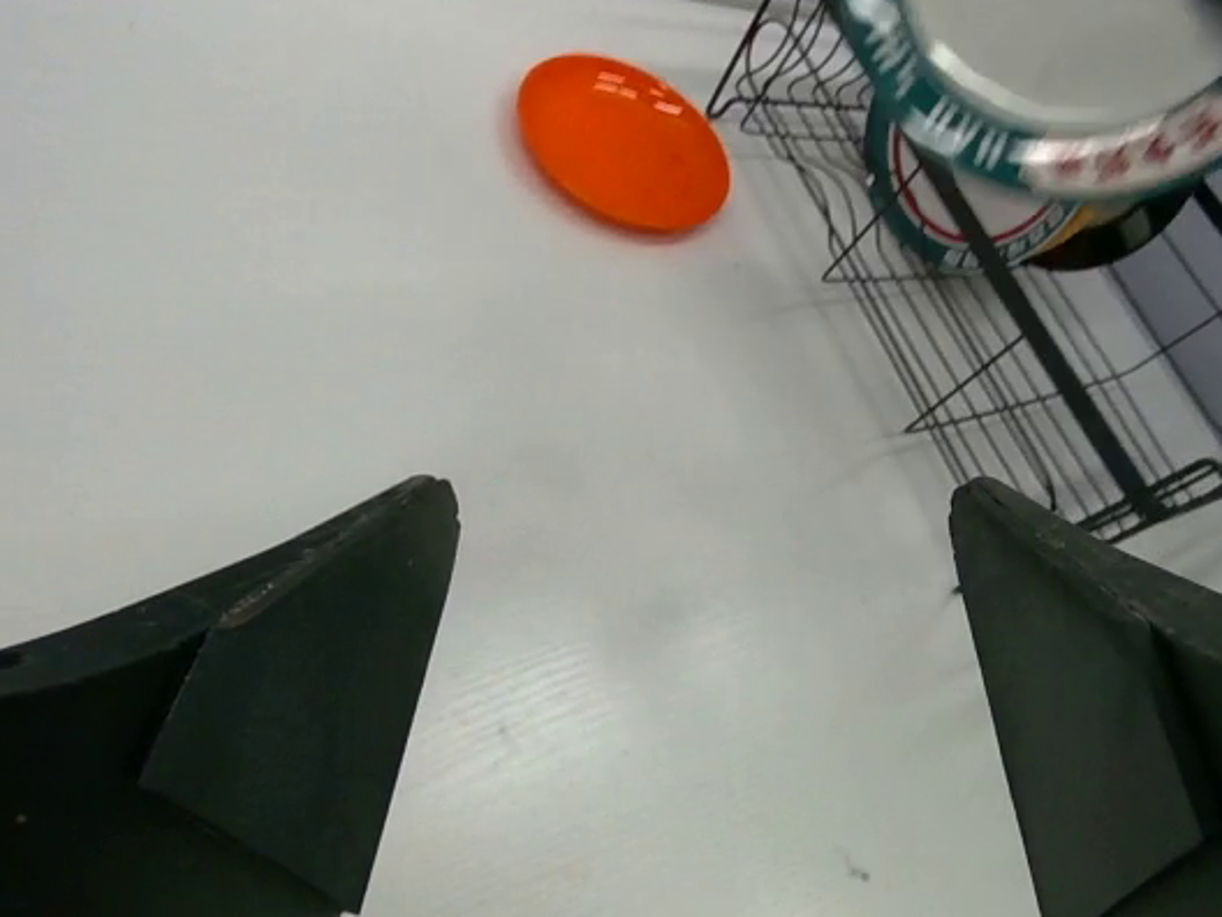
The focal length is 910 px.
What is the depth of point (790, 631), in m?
0.474
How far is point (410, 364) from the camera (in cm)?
44.3
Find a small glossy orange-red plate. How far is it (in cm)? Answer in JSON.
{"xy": [609, 130], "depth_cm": 60.0}
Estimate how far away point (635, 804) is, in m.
0.390
